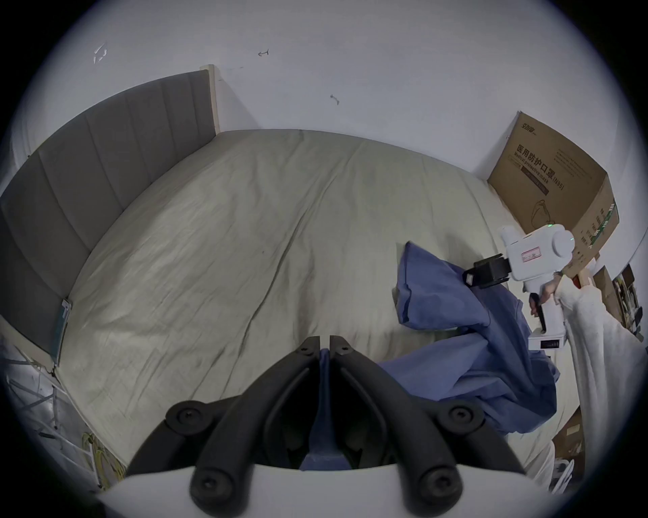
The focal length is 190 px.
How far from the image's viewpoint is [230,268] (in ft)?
0.906

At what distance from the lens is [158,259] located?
0.269 metres

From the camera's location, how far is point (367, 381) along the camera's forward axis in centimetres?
6.5

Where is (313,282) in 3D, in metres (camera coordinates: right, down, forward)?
(-0.015, 0.033, 0.276)

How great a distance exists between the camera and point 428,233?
376 millimetres

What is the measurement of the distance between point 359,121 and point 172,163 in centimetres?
79.9

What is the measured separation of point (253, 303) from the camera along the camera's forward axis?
0.247 meters

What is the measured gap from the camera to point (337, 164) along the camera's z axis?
1.725ft

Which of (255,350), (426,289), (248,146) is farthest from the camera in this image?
(248,146)

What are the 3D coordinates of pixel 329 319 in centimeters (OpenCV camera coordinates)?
(0.7, 7.9, 24.5)

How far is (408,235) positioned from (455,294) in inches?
6.03

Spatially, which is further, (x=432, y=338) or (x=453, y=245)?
(x=453, y=245)

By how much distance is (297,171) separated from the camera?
47.6cm

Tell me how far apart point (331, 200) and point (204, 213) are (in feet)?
0.911

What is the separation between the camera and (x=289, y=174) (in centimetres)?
46.2

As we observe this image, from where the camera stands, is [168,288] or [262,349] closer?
[262,349]

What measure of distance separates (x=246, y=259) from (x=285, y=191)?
201 mm
